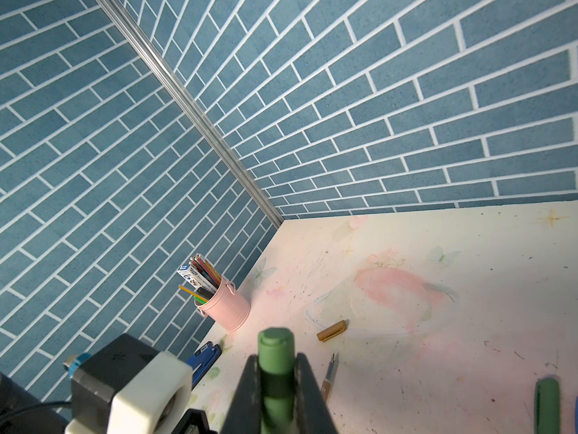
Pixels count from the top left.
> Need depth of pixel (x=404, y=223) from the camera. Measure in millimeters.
Around 555 mm.
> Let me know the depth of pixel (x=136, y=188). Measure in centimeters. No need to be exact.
About 63 cm.
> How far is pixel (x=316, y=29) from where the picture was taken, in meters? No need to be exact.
Looks like 0.42 m.
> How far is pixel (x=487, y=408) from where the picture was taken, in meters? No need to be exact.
About 0.29 m.
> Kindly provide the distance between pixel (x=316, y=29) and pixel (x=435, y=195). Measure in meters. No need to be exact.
0.37 m or so.
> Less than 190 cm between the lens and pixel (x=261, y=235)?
Yes
